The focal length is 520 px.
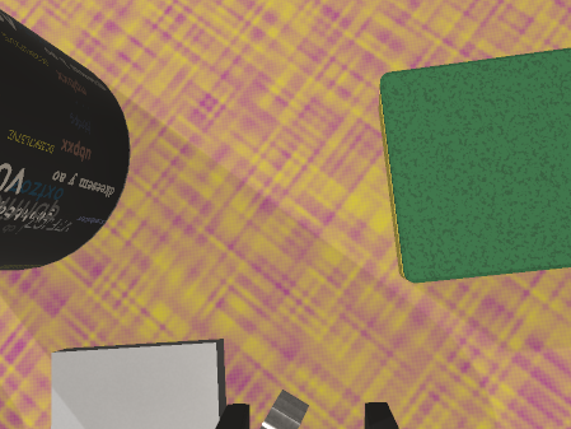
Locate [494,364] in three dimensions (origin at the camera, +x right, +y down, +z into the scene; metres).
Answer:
(0.063, 0.045, 0.154)

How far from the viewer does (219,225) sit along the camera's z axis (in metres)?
0.172

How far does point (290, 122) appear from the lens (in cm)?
17.1

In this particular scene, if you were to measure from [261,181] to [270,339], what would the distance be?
50 millimetres

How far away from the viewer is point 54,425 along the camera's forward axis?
0.544ft

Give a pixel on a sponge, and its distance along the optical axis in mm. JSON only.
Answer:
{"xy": [558, 158], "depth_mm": 129}

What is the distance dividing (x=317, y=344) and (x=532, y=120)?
0.299 ft

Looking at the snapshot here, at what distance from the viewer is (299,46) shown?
0.567 ft

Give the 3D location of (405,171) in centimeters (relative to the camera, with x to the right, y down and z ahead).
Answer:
(3.2, -1.2, 13.5)

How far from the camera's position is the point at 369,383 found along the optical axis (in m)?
0.159

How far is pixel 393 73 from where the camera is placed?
0.138m

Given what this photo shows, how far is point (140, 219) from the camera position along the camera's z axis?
6.93 inches

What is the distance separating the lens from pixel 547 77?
0.431 ft

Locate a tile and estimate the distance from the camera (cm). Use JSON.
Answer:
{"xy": [131, 406], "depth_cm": 16.2}
